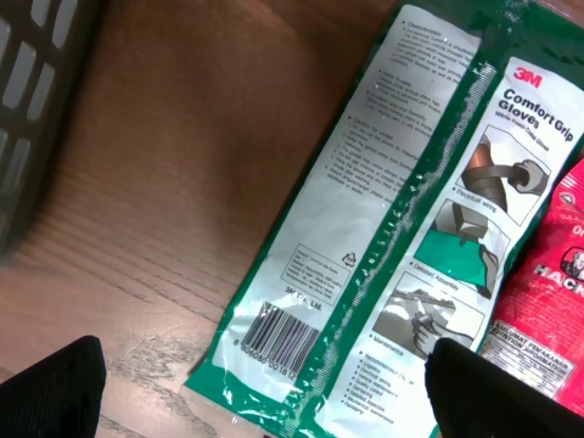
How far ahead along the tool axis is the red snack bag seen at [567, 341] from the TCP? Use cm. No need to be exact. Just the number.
9
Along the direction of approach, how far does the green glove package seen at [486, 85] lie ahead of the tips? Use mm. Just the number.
166
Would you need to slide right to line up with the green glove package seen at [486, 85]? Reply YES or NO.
YES
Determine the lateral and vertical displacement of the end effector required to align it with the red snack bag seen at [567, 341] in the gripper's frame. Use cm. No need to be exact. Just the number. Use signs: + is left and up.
(-16, -8)
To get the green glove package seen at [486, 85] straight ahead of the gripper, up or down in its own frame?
up
